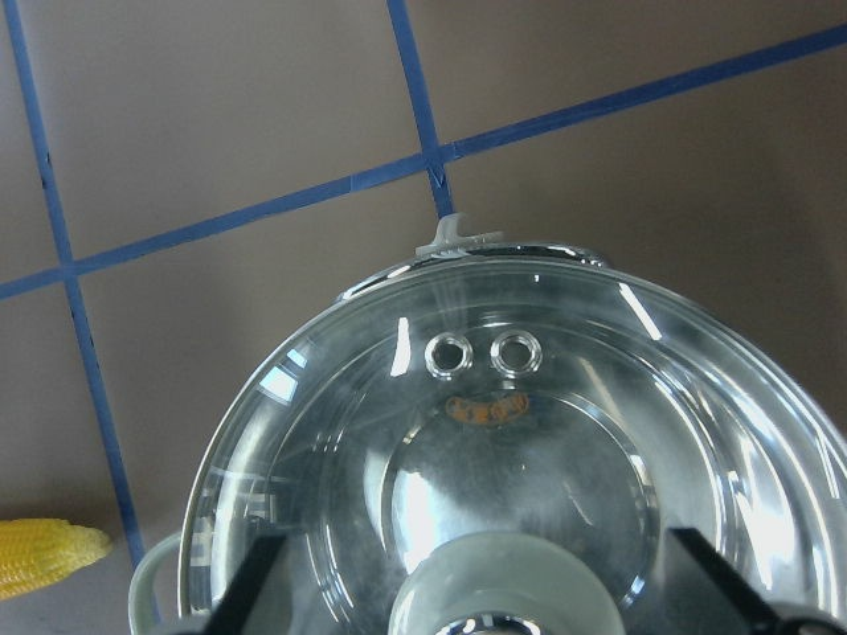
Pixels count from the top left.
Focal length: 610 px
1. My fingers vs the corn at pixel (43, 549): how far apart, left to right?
236 millimetres to the left
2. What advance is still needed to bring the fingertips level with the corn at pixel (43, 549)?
188 millimetres
